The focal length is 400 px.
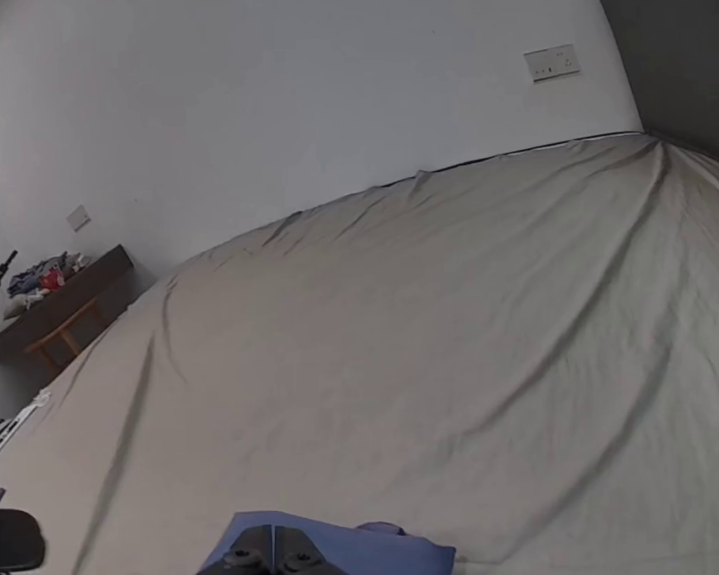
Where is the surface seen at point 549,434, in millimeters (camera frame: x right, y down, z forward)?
(169, 116, 304)

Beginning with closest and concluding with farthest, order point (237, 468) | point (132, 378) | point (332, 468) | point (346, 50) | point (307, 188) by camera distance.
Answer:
1. point (332, 468)
2. point (237, 468)
3. point (132, 378)
4. point (346, 50)
5. point (307, 188)

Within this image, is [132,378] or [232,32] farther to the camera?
[232,32]

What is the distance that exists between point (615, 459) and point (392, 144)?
1.249 metres

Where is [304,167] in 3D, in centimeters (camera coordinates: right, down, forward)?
(-18.9, -44.9, 143.6)

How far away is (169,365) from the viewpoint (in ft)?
2.362

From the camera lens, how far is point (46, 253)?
1.880 metres

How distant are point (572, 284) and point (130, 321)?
50.22 inches

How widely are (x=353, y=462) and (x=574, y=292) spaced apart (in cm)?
34.3

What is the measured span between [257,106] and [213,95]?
0.605 feet

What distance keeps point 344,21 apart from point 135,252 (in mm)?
1428

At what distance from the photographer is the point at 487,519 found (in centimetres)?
25.6

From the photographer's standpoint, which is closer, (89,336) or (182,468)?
(182,468)

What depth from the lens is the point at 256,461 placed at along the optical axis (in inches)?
15.67

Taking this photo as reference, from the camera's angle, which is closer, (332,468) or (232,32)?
(332,468)

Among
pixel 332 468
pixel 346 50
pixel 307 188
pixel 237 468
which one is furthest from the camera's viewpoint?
pixel 307 188

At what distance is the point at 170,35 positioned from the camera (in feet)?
4.041

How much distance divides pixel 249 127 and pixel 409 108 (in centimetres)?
58.3

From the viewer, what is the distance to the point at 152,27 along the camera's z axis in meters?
1.216

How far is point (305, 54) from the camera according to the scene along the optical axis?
4.034ft

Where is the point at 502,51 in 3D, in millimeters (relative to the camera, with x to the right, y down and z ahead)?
(485, -764, 1113)

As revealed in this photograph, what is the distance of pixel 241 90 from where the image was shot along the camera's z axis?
1.323 metres

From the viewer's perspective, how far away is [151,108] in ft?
4.565
